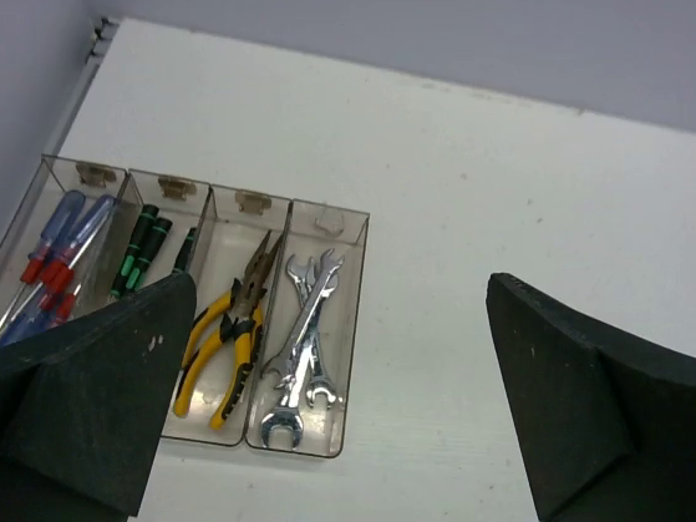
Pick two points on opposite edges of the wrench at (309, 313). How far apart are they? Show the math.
Real span ≈ 12.8 cm
Edges: (278, 374), (336, 261)
Span in pixels = sqrt((336 - 278)^2 + (374 - 261)^2) = 127 px
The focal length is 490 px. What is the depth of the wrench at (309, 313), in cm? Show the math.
Depth = focal length * real span / span in pixels = 490 * 12.8 / 127 = 49.4 cm
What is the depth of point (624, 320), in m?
0.547
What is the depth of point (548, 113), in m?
0.687
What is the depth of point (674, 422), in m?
0.062
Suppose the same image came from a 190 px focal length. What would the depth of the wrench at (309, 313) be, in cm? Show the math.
Depth = focal length * real span / span in pixels = 190 * 12.8 / 127 = 19.1 cm
